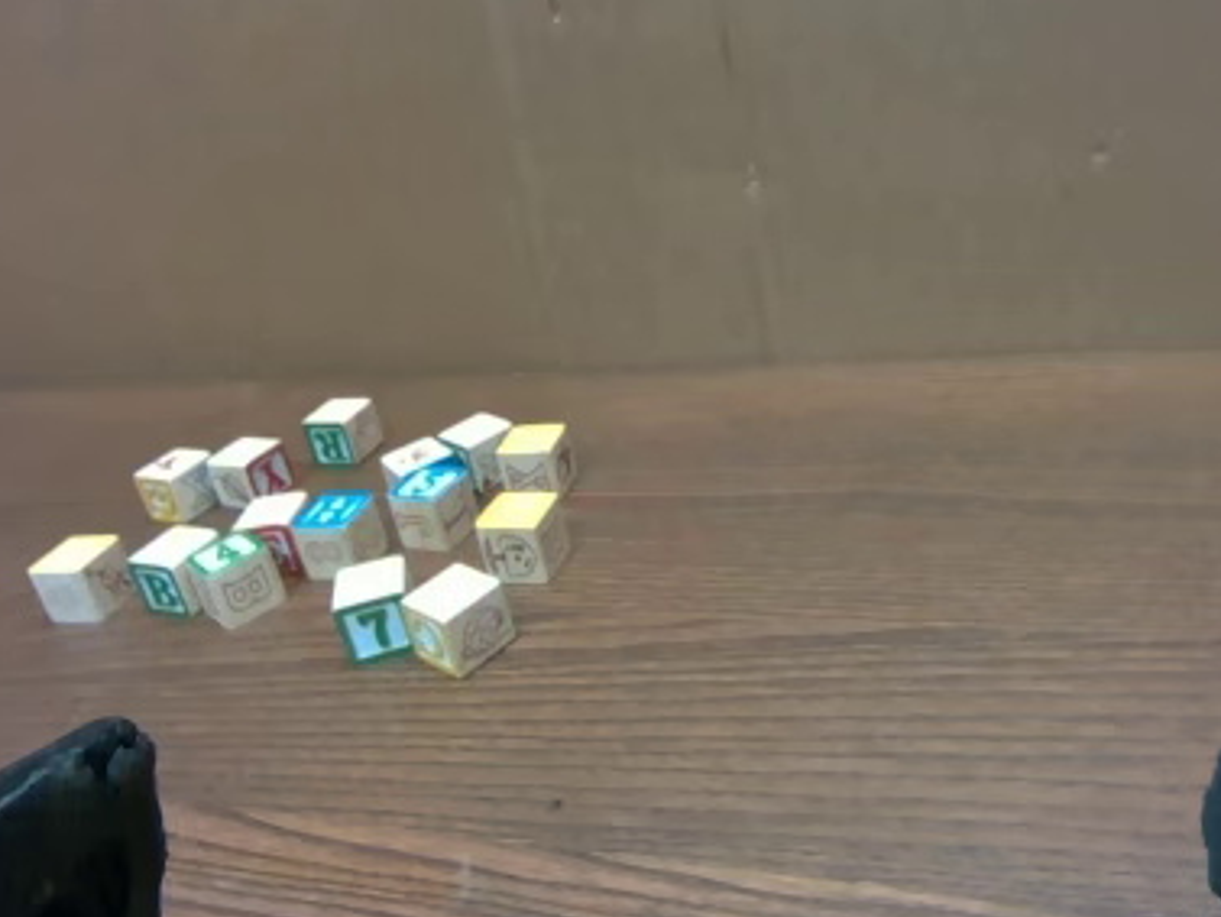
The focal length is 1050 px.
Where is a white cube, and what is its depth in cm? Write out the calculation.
Location: (79, 575)
Opposite edges: (65, 543), (103, 618)
Apparent span = sqrt((103 - 65)^2 + (618 - 543)^2) = 84 px
Real span: about 4.1 cm
Depth = focal length * real span / apparent span = 1050 * 4.1 / 84 = 51.2 cm
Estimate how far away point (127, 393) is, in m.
0.81
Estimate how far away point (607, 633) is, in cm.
43.1
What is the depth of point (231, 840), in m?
0.36
